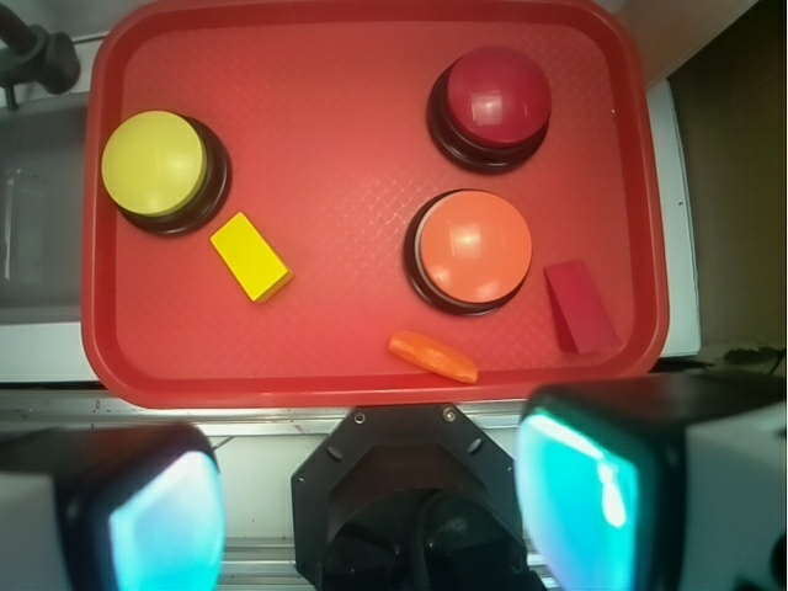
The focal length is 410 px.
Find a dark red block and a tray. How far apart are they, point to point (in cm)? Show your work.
Dark red block: pixel (581, 307), depth: about 29.0 cm
Tray: pixel (357, 111), depth: about 30.7 cm
Difference across the image: about 22.1 cm
Depth difference = 30.7 - 29.0 = 1.7 cm
Distance = sqrt(difference across the image^2 + depth difference^2) = sqrt(22.1^2 + 1.7^2) = 22.2 cm
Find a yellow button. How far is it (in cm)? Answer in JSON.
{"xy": [153, 163], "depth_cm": 26.9}
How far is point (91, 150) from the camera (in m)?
0.286
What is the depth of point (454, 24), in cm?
31.5
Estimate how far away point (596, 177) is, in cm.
30.8
